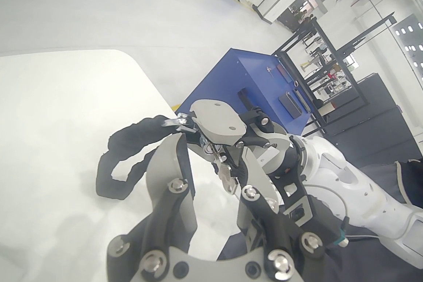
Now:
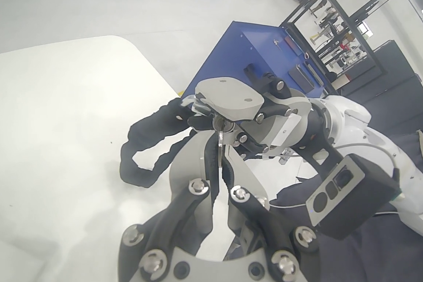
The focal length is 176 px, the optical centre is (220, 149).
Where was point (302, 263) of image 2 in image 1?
on the gripper
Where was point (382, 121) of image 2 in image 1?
[364, 148]
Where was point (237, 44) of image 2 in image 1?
[233, 69]
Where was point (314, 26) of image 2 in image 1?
[304, 54]
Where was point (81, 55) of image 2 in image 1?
[83, 65]
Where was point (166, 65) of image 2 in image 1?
[162, 79]
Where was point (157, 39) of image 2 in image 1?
[156, 53]
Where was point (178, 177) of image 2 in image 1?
moved
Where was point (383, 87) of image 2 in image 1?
[366, 116]
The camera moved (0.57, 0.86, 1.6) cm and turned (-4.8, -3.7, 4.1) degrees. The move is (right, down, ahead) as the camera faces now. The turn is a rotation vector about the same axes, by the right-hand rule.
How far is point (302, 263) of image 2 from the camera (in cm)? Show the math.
In image 1: it moves with the camera, so can't triangulate
Depth ≈ 6.3 cm
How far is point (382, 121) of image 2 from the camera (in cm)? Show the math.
In image 1: (364, 148)
Lens distortion: too large to triangulate
Depth ≈ 340.1 cm
